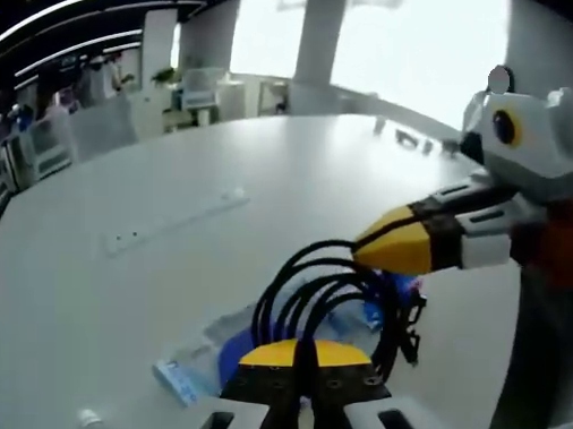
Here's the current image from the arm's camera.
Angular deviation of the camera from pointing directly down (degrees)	55°
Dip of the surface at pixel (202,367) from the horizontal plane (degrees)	12°
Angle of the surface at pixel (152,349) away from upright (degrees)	90°
